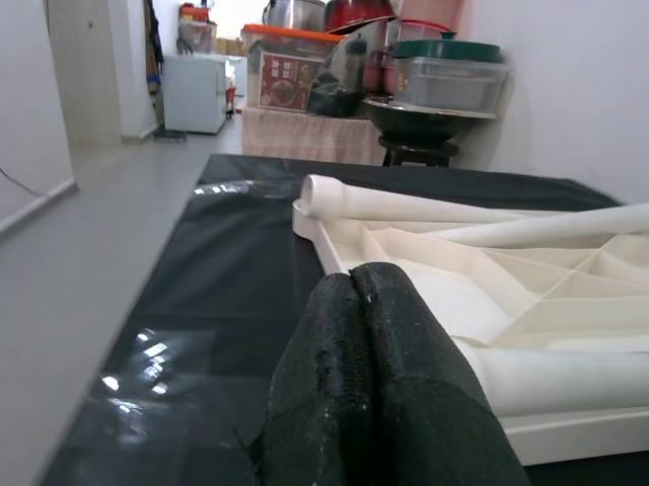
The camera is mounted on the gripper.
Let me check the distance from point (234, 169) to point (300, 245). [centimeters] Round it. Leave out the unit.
32
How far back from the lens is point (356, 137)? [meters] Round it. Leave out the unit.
1.52
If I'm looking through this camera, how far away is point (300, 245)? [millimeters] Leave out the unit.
491
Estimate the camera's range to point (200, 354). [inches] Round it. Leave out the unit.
12
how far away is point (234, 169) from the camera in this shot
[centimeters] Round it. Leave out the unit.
74
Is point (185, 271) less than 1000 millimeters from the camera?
yes
